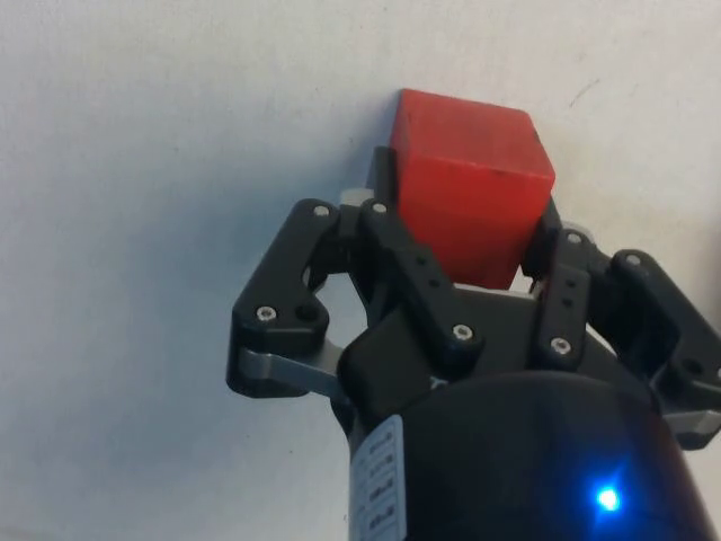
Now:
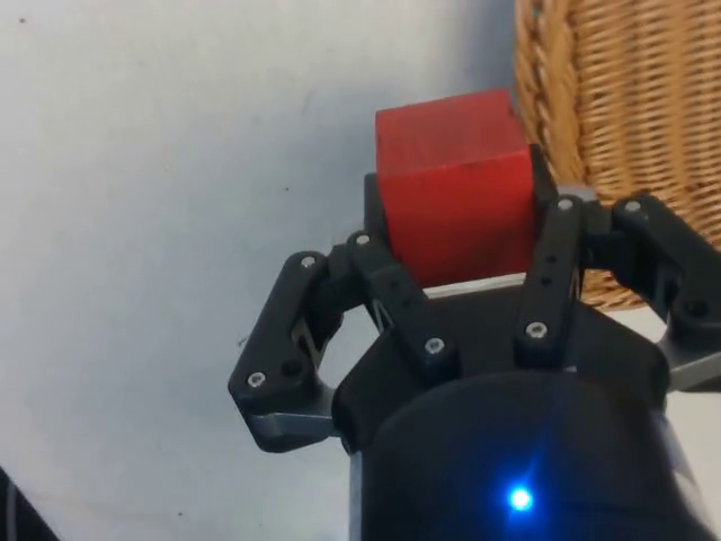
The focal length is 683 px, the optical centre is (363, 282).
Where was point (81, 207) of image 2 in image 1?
[213, 164]
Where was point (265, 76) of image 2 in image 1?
[552, 44]
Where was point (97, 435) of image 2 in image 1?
[94, 457]
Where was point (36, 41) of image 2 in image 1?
out of view
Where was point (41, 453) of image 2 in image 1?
[5, 467]
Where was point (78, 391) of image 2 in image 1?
[94, 399]
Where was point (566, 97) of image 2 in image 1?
out of view
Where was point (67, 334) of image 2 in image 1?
[113, 325]
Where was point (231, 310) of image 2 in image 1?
[348, 335]
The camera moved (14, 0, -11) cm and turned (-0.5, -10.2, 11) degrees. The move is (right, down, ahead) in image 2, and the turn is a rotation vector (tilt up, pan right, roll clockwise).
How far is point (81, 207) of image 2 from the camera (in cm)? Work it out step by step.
Match in image 1: (213, 164)
Lens distortion: small
Without the rotation = (213, 164) rotated by (0.5, 10.2, -11) degrees = (316, 180)
Parallax in x = 316 - 81 = 235 px
Pixels from centre = 316 - 363 = -47 px
Depth = (focal length × move right - pixels from centre × move ahead) / parallax = (683 × 14 - (-47) × (-11)) / 235 = (9562 - 517) / 235 = 9045 / 235 = 38.5 cm
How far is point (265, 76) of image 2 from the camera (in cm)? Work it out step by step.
Match in image 1: (552, 44)
Lens distortion: small
Without the rotation = (552, 44) rotated by (0.5, 10.2, -11) degrees = (637, -24)
Parallax in x = 637 - 265 = 372 px
Pixels from centre = 637 - 363 = 274 px
Depth = (focal length × move right - pixels from centre × move ahead) / parallax = (683 × 14 - 274 × (-11)) / 372 = (9562 - (-3014)) / 372 = 12576 / 372 = 33.8 cm
